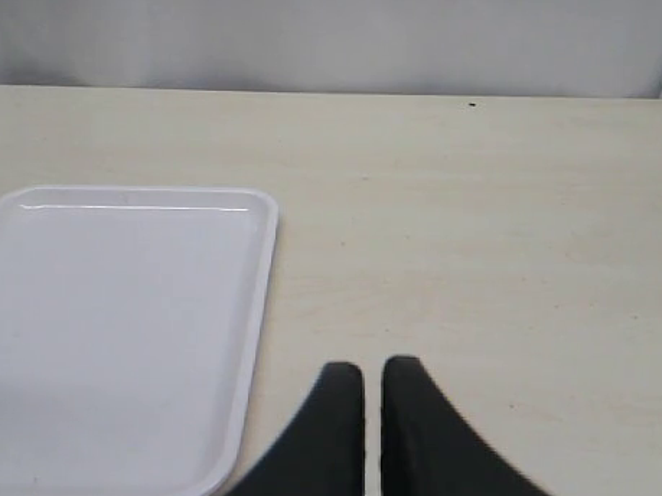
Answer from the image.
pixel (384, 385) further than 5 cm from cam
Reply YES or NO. YES
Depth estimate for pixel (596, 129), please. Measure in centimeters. 65.2
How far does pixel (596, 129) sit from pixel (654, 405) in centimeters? 34.3
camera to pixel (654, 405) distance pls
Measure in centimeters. 37.8
